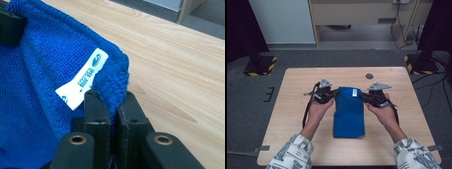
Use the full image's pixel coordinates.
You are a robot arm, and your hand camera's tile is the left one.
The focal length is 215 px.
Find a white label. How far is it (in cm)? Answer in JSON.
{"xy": [82, 79], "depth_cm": 10.1}
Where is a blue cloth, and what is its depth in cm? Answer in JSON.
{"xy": [38, 87], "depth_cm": 12.9}
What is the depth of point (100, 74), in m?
0.095
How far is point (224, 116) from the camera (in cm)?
26.1
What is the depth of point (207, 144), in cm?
23.7
